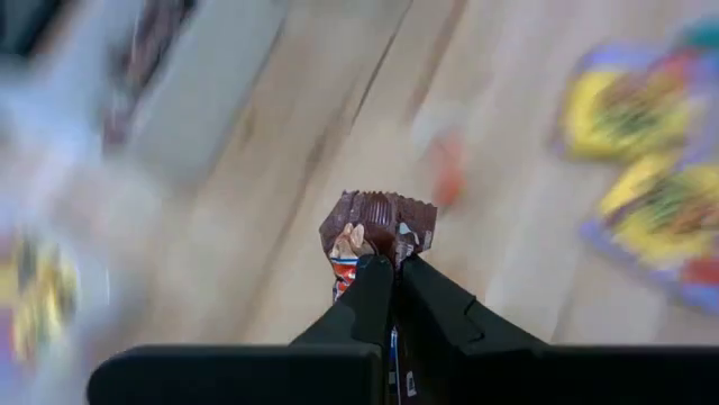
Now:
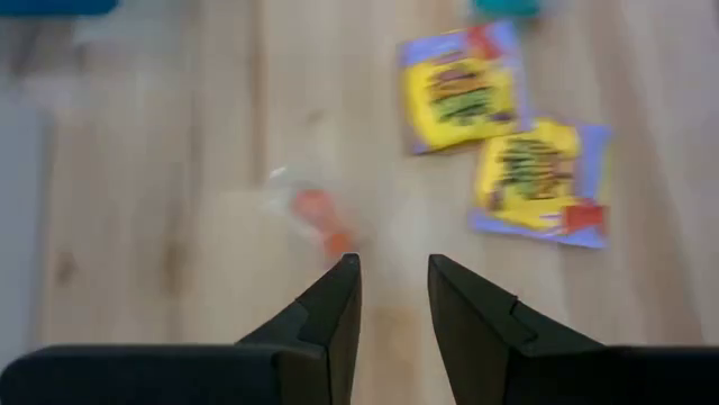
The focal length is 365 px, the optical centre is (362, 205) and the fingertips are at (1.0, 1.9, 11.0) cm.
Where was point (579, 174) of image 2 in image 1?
out of view
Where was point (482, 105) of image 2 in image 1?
[647, 127]
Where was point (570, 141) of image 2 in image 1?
out of view
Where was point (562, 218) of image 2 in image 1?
[684, 267]
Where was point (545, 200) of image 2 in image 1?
[673, 242]
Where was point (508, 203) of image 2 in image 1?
[627, 229]
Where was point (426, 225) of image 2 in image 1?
[534, 216]
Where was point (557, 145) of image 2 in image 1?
[714, 194]
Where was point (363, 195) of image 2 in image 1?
[490, 162]
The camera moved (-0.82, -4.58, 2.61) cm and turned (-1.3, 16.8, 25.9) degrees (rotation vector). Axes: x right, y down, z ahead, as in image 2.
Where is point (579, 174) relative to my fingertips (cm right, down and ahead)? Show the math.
In image 1: out of view, so can't triangulate
Estimated depth ≈ 22.3 cm
Right of the camera = (x − centre x) × depth / focal length = (579 − 362) × 22.3 / 365 = 13.3 cm
Down from the camera = (y − centre y) × depth / focal length = (174 − 205) × 22.3 / 365 = -1.9 cm
Offset = (right, down, depth) − fingertips = (13.3, -1.9, 22.3) − (1.0, 1.9, 11.0) = (12.3, -3.8, 11.3) cm
Is that point where the fingertips would close? no
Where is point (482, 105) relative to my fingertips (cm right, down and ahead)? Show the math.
In image 1: (647, 127)
Lens distortion: small
Corrected for the turn = (647, 127) rotated by (1.3, -16.8, -25.9) degrees = (455, 51)
Disparity in y = 51 − 105 = -54 px
Pixels from centre = 51 − 205 = -154 px
Depth = (focal length × move down − pixels from centre × move ahead) / disparity = (365 × (-4.58) − (-154) × 2.61) / (-54) = (-1671.7 − (-401.94)) / (-54) = -1269.76 / (-54) = 23.5 cm
Right of the camera = (x − centre x) × depth / focal length = (482 − 362) × 23.5 / 365 = 7.7 cm
Down from the camera = (y − centre y) × depth / focal length = (105 − 205) × 23.5 / 365 = -6.4 cm
Offset = (right, down, depth) − fingertips = (7.7, -6.4, 23.5) − (1.0, 1.9, 11.0) = (6.7, -8.3, 12.5) cm
Is that point where the fingertips would close? no
